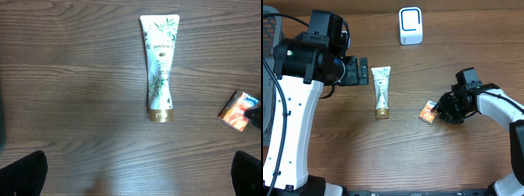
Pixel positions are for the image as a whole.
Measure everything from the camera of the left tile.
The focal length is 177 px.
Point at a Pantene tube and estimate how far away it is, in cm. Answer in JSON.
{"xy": [160, 65], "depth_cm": 34.1}
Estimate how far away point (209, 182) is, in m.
0.41
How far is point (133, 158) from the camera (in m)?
0.40
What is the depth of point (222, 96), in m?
0.39
